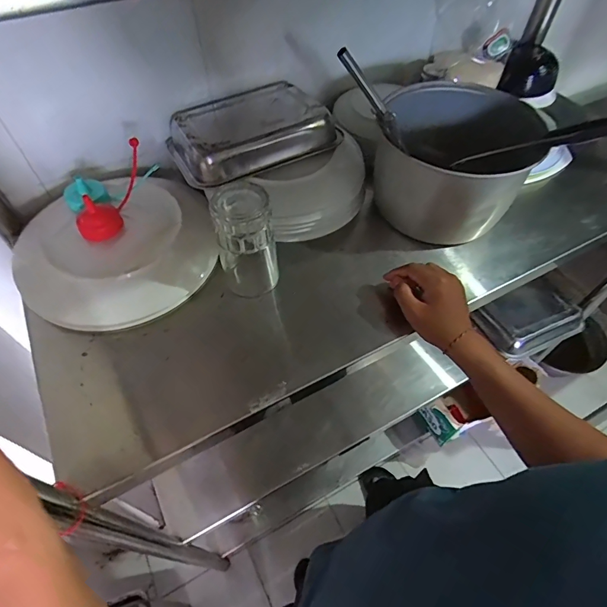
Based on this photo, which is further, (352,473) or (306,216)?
(352,473)

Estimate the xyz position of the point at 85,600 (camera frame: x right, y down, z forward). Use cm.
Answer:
(-15.5, 21.1, 28.5)

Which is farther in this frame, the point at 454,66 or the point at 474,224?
the point at 454,66

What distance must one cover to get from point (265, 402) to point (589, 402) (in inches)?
68.83

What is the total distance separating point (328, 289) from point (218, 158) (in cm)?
24.6

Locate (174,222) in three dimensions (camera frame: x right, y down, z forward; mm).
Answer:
(-193, -121, 601)

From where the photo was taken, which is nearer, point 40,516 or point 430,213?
point 40,516

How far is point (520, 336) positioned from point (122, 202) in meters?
0.881

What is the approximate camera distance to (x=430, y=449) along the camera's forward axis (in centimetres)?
147.8

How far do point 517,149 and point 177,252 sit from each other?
0.502m

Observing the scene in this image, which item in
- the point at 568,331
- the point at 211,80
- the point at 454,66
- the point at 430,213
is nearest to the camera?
the point at 430,213

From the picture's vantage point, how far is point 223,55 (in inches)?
24.62

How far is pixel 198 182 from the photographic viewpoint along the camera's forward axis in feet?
1.939

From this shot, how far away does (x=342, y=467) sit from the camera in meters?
1.343

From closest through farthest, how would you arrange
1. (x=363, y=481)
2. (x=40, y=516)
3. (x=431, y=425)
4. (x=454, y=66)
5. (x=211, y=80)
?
(x=40, y=516) < (x=211, y=80) < (x=454, y=66) < (x=431, y=425) < (x=363, y=481)

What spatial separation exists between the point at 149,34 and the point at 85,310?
0.414 m

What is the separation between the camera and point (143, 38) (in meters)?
0.593

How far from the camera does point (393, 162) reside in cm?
54.2

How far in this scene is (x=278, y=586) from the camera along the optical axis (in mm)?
1254

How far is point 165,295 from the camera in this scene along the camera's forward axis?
55.3cm

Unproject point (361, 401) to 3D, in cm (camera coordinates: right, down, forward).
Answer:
(14.5, 24.4, 100.4)

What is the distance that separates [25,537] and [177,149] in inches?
21.81

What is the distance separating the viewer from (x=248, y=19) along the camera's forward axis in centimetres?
59.6
